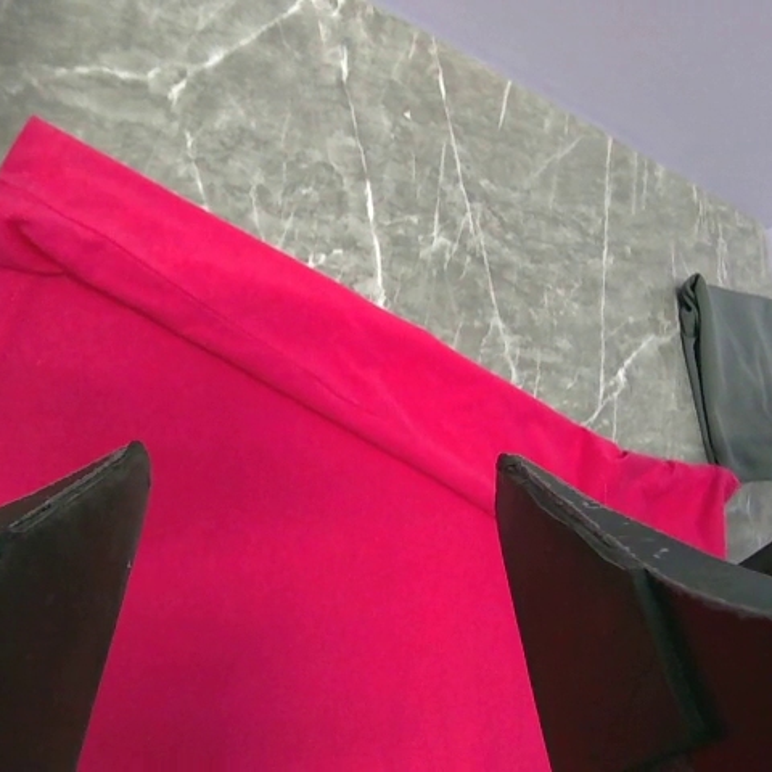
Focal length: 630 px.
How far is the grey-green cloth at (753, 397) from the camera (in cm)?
66.3
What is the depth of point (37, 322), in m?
0.300
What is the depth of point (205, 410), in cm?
33.6
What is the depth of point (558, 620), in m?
0.105
